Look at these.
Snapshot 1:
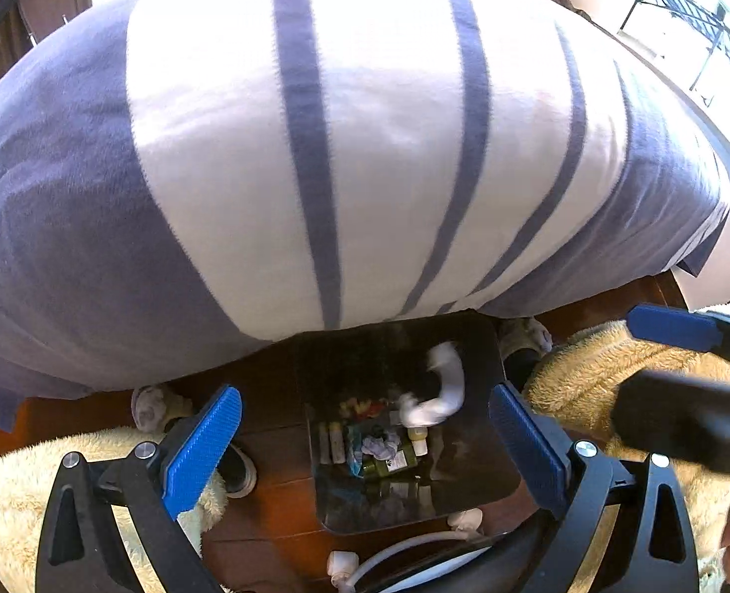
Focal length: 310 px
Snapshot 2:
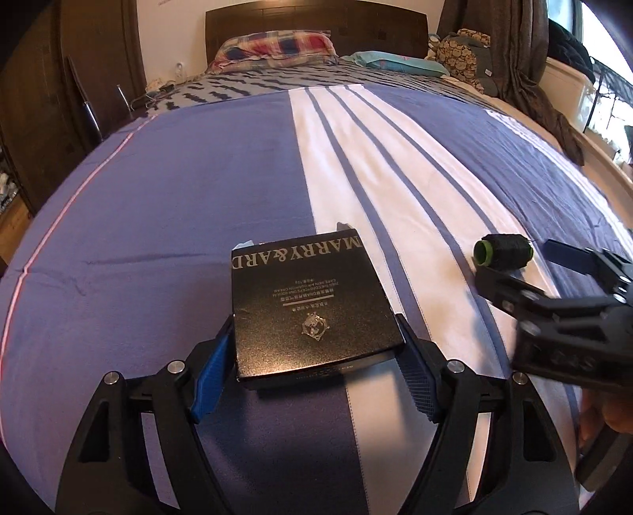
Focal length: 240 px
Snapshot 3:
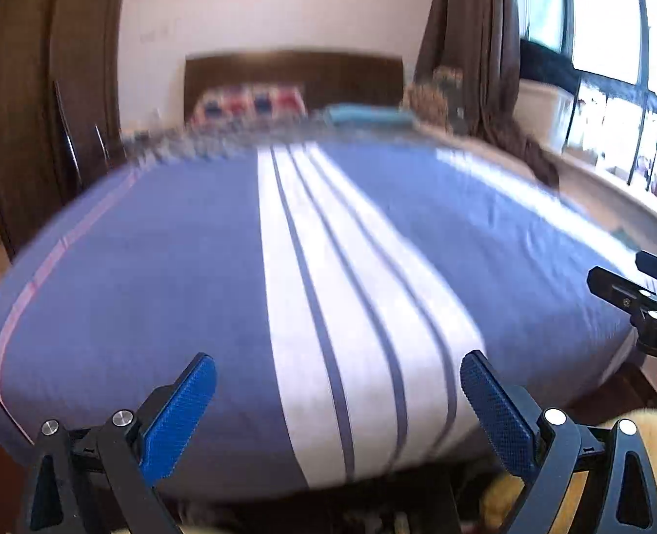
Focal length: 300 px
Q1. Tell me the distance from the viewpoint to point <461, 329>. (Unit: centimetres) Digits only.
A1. 27.3

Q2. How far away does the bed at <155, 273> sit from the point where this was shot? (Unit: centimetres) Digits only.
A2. 33.9

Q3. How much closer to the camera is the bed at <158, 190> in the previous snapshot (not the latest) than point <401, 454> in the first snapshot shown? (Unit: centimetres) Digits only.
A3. 19.0

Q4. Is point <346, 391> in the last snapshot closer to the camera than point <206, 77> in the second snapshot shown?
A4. yes

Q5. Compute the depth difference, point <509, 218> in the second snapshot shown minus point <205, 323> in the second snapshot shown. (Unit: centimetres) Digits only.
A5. 5.7

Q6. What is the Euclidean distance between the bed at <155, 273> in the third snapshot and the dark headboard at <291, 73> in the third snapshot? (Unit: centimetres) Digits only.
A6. 179.9

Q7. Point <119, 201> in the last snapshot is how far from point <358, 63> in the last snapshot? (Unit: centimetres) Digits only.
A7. 177.9

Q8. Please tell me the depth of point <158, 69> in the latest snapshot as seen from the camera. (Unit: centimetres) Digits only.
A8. 145.0

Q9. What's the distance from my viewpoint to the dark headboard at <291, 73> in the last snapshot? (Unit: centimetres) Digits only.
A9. 163.6

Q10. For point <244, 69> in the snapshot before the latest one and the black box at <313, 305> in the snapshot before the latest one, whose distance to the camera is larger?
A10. point <244, 69> in the snapshot before the latest one

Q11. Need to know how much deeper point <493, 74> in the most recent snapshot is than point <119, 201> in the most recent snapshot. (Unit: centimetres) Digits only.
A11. 59.3

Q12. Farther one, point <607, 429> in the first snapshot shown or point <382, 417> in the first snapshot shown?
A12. point <382, 417> in the first snapshot shown

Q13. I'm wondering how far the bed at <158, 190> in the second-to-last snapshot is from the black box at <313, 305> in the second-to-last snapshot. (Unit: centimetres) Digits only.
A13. 22.9

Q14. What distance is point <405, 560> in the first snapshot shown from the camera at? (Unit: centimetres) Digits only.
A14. 28.8

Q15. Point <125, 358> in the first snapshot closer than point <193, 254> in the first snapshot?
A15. no

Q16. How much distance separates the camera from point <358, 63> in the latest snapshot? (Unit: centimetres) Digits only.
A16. 167.3

